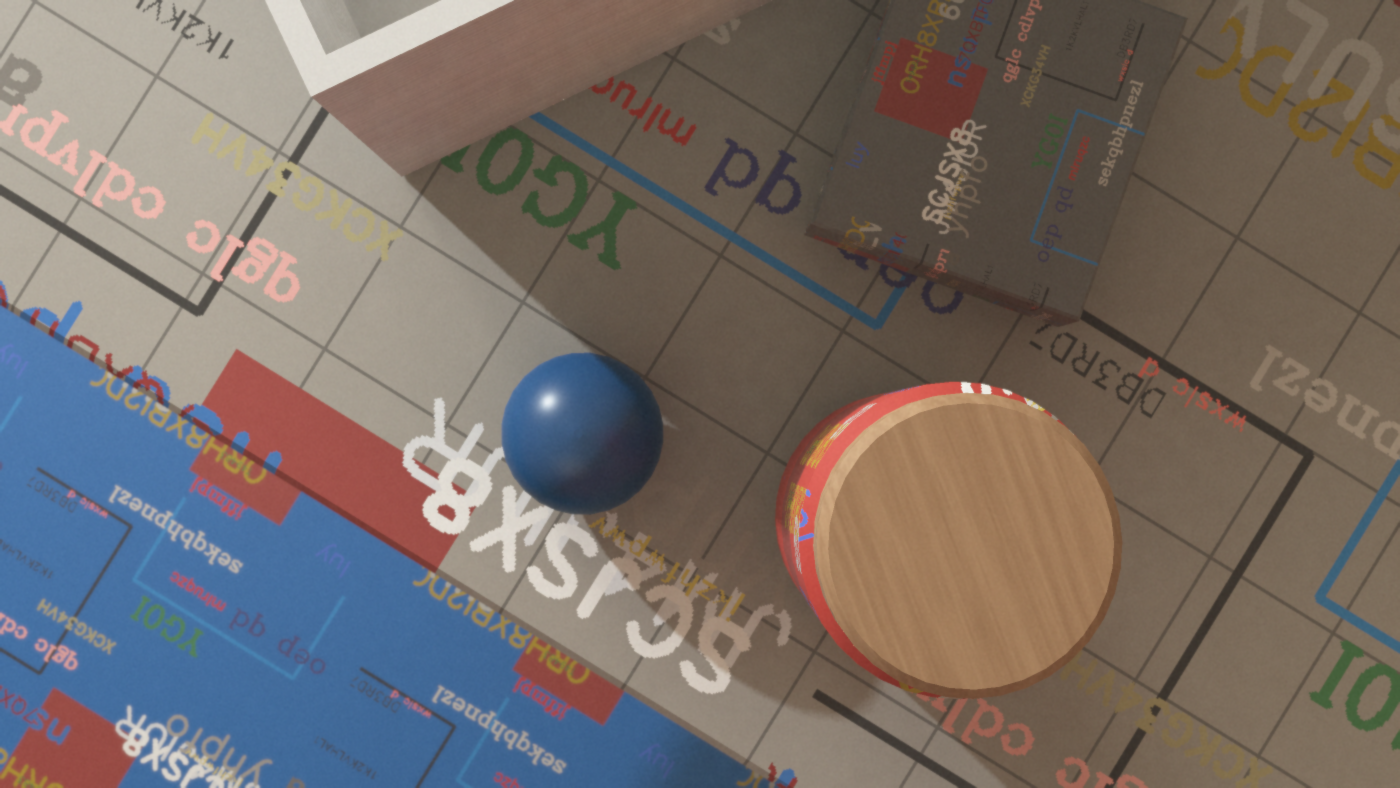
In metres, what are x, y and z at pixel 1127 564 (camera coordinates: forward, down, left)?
(0.503, 0.044, -0.109)

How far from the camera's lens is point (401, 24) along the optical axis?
1.260 ft

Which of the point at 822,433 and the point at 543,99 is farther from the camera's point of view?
the point at 543,99

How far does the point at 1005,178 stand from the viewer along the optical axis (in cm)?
47.6

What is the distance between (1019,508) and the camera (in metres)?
0.369

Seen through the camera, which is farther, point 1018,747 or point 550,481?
point 1018,747

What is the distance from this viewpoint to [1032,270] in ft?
1.560

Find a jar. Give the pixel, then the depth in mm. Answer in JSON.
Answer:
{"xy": [951, 538], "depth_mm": 369}

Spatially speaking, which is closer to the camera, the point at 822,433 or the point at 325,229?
the point at 822,433

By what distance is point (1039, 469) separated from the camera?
1.211 feet

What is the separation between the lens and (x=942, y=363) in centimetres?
50.4

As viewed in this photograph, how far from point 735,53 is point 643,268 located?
0.060 meters

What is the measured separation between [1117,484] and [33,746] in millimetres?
810

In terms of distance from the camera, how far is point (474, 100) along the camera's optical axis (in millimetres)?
456

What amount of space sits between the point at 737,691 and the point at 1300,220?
0.188 meters

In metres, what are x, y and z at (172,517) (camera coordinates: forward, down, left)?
(1.129, 0.071, 0.302)

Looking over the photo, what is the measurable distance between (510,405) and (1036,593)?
0.156m

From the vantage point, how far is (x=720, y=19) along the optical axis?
1.633ft
